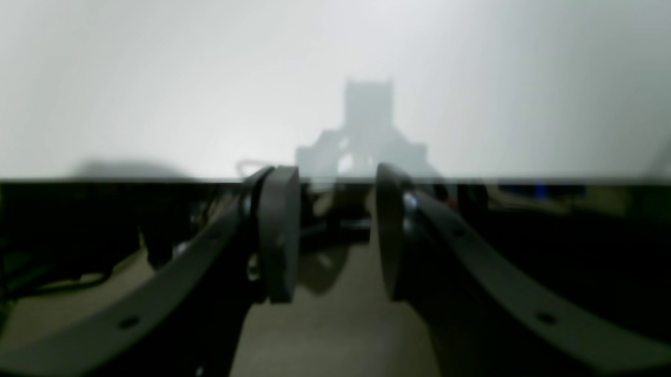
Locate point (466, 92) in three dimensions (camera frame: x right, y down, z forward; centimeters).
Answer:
(12.2, -8.9, 30.0)

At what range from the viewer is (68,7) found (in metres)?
0.23

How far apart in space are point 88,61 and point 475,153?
0.33 meters

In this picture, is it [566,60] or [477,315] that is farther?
[566,60]

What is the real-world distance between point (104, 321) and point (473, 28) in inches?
13.13

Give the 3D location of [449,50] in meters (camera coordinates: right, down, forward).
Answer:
(0.102, -0.124, 0.291)

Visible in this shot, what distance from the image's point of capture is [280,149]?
0.900 feet

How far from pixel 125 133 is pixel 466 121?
0.29 meters

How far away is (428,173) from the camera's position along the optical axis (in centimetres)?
30.8

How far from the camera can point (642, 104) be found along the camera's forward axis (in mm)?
333

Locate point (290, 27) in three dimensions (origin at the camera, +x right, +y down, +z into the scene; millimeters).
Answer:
(-36, -129, 259)

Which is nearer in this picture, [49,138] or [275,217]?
[275,217]

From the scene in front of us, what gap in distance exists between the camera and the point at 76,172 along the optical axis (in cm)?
24.4

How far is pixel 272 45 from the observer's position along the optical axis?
10.17 inches

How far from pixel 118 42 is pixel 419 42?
0.787ft

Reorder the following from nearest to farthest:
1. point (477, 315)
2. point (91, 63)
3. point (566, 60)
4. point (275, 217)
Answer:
point (477, 315) < point (275, 217) < point (91, 63) < point (566, 60)

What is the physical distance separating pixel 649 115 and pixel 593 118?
0.06 meters

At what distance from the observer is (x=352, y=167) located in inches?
11.45

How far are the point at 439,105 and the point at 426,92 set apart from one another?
0.02 meters

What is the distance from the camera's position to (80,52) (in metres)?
0.23

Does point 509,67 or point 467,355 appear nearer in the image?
point 467,355

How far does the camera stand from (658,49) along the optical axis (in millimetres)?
324

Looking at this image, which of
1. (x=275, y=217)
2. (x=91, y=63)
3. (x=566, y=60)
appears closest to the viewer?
(x=275, y=217)
